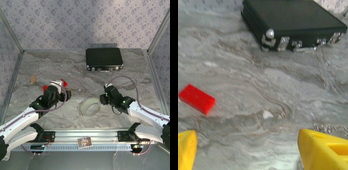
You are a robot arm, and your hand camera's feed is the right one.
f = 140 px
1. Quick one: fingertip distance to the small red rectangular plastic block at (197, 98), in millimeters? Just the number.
185
